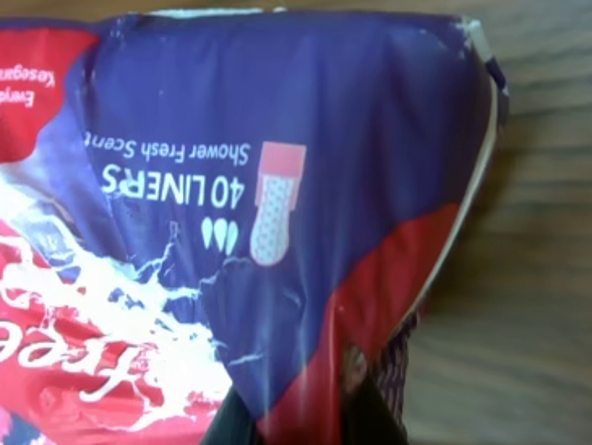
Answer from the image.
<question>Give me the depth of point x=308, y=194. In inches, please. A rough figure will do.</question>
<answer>3 inches</answer>
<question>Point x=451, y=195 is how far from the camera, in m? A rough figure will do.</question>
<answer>0.08 meters</answer>
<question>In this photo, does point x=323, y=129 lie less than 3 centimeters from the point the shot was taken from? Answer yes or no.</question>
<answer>No</answer>
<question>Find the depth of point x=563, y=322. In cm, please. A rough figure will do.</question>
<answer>16 centimeters</answer>
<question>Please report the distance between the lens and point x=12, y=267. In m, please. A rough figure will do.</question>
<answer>0.10 meters</answer>
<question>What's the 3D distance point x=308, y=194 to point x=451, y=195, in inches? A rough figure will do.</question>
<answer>1 inch</answer>
